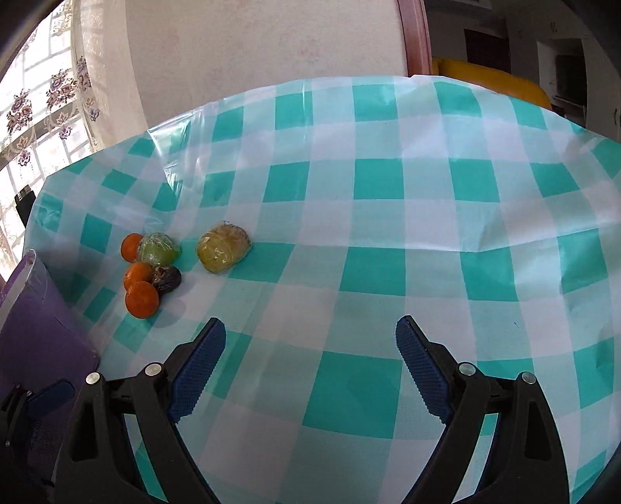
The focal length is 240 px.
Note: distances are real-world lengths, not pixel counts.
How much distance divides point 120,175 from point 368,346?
18.88 inches

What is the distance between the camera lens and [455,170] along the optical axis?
0.736ft

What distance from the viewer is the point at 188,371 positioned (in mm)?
72

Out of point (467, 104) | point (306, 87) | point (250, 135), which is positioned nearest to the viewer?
point (467, 104)

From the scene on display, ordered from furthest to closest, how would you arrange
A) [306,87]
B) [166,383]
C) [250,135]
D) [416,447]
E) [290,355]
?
1. [250,135]
2. [306,87]
3. [290,355]
4. [416,447]
5. [166,383]

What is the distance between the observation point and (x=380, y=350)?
0.511 feet

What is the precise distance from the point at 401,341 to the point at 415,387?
2.22 inches

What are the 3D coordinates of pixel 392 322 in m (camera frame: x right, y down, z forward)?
(0.061, 0.050, 0.171)

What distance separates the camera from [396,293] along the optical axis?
0.625ft

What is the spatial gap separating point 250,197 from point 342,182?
124mm

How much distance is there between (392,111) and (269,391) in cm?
32.8

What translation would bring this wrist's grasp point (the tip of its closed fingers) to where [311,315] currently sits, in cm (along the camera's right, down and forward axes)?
(-0.2, 1.0, 5.9)

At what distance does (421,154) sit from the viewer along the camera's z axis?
242 mm

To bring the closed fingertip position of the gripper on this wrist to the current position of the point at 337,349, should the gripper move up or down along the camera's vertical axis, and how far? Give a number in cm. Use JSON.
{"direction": "down", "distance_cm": 2.9}

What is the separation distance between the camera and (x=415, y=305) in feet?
0.58

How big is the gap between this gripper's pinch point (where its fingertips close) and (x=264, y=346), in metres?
0.07

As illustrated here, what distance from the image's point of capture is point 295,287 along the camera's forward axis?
0.21 meters

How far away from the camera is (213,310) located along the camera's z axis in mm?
205

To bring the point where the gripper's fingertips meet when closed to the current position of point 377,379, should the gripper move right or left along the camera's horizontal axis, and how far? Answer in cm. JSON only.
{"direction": "right", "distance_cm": 4.2}

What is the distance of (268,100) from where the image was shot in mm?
300

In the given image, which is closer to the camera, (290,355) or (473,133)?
(290,355)

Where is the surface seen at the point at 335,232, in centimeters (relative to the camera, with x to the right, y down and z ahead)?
(2.4, -2.7, 25.3)

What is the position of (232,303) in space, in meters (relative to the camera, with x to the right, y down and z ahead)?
(-0.073, 0.042, 0.209)

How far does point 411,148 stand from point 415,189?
5.5cm

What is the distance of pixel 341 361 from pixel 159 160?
468mm

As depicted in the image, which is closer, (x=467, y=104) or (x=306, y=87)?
(x=467, y=104)
